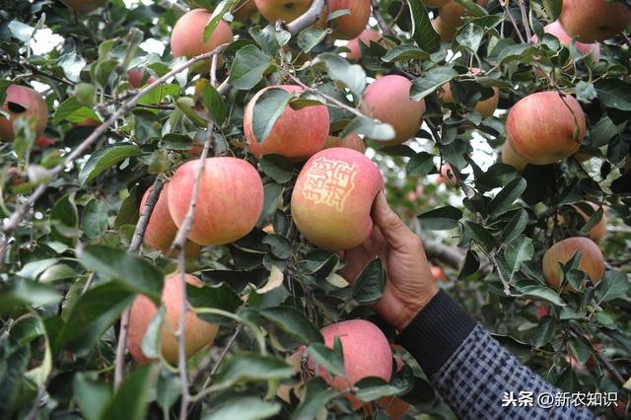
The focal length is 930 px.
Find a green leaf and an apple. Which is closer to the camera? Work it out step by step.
Green leaf: pixel (124, 269), depth ≈ 62.6 cm
Apple: pixel (335, 198), depth ≈ 81.2 cm
Compare the depths: 62.6 < 81.2
Closer: green leaf
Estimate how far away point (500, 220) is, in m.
0.94
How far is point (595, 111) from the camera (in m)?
1.01
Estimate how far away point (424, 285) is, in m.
0.93
